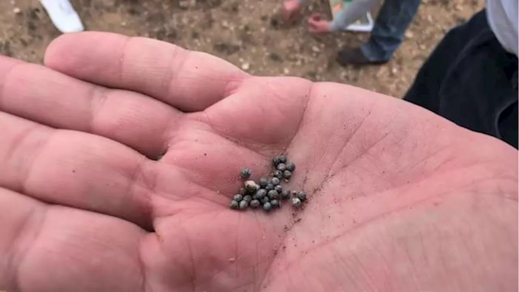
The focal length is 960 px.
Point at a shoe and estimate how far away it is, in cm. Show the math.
Location: (355, 57)
Edges: (337, 55), (388, 61)
Size in pixels = √((388 - 337)² + (61 - 55)²) = 51 px
True size ≈ 26.0 cm
Distance = focal length × true size / size in pixels = 960 × 26.0 / 51 = 489.4 cm
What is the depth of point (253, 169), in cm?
281.2
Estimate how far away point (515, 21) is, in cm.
288.1
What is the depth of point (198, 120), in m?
2.831
